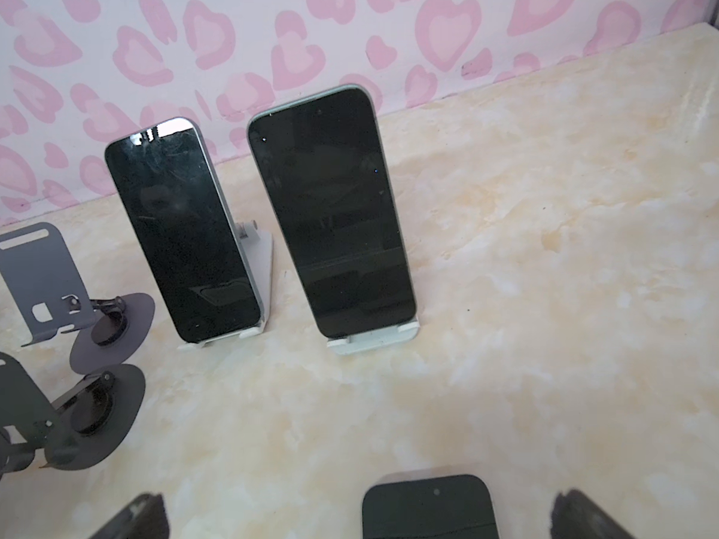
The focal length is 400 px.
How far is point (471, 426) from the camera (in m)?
0.24
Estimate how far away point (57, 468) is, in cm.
30.2
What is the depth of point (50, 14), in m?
0.44
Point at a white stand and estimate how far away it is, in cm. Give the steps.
Location: (396, 333)
Edge pixels: (332, 349), (419, 327)
Span in pixels = sqrt((419 - 332)^2 + (349 - 327)^2) = 90 px
Actual span ≈ 6.3 cm
Depth = focal length * actual span / span in pixels = 400 * 6.3 / 90 = 28.0 cm
